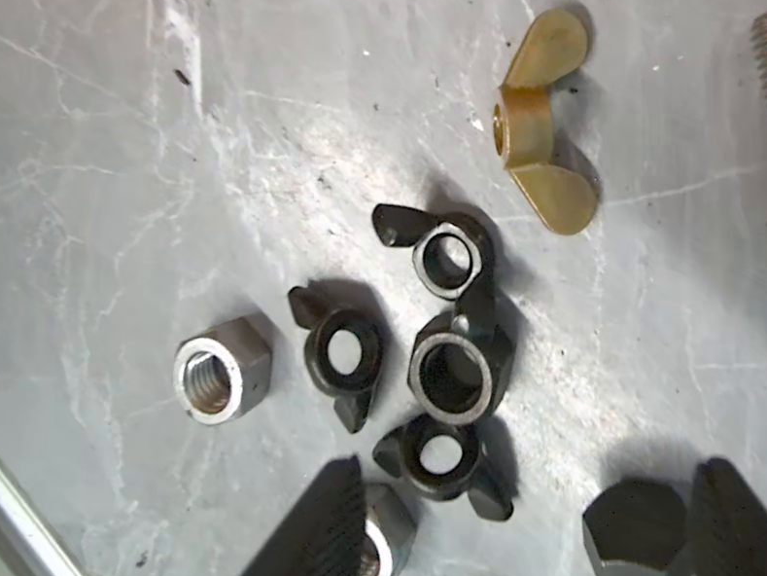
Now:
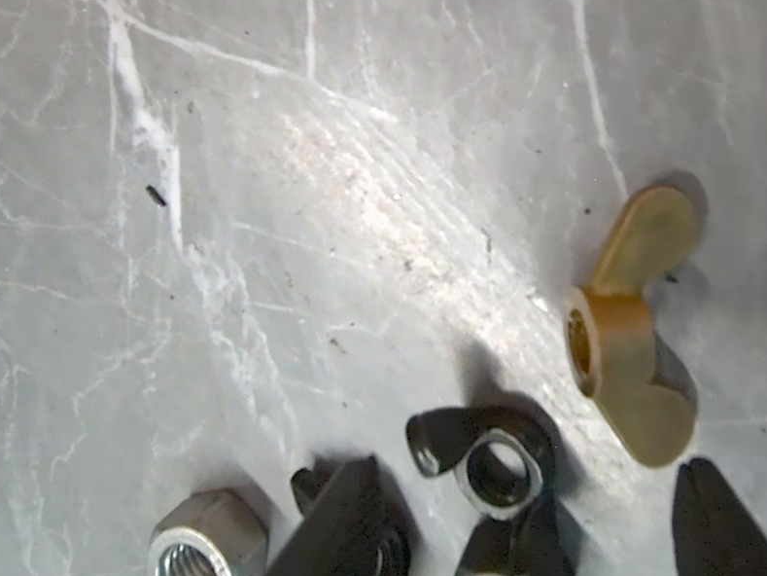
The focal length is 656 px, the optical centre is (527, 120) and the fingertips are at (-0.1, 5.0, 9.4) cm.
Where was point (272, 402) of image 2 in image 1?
[273, 237]
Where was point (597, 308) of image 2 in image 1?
[509, 99]
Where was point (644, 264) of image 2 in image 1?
[545, 67]
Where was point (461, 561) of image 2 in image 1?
[420, 336]
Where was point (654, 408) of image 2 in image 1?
[560, 183]
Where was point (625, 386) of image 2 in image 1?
[532, 158]
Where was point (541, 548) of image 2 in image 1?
[480, 309]
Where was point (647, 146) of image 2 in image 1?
out of view
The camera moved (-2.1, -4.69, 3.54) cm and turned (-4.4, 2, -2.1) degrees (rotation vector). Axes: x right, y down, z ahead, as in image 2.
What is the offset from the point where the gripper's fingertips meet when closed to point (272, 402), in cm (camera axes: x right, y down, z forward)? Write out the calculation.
Same point in image 1: (273, 237)
Lens distortion: small
With the camera's turn undone = (273, 237) rotated by (4.4, -2, 2.1) degrees = (246, 177)
Disparity in y = 177 − 402 = -225 px
Pixels from centre = 177 − 120 = 57 px
Depth = (focal length × move down − pixels from centre × move ahead) ÷ disparity = (656 × (-4.69) − 57 × 3.54) ÷ (-225) = (-3076.64 − 201.78) ÷ (-225) = -3278.42 ÷ (-225) = 14.6 cm
Right of the camera ≈ -5.7 cm
Down from the camera ≈ 5.9 cm
Offset = (right, down, depth) − fingertips = (-5.7, 5.9, 14.6) − (-0.1, 5.0, 9.4) = (-5.6, 0.9, 5.2) cm
Would closing now pinch that exact spot? no
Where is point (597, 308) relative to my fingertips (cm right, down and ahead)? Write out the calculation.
Same point in image 1: (509, 99)
Lens distortion: small
With the camera's turn undone = (509, 99) rotated by (4.4, -2, 2.1) degrees = (488, 47)
Disparity in y = 47 − 308 = -261 px
Pixels from centre = 47 − 120 = -73 px
Depth = (focal length × move down − pixels from centre × move ahead) ÷ disparity = (656 × (-4.69) − (-73) × 3.54) ÷ (-261) = (-3076.64 − (-258.42)) ÷ (-261) = -2818.22 ÷ (-261) = 10.8 cm
Right of the camera ≈ 1.2 cm
Down from the camera ≈ 2.9 cm
Offset = (right, down, depth) − fingertips = (1.2, 2.9, 10.8) − (-0.1, 5.0, 9.4) = (1.3, -2.1, 1.4) cm
Would closing now pinch that exact spot? no
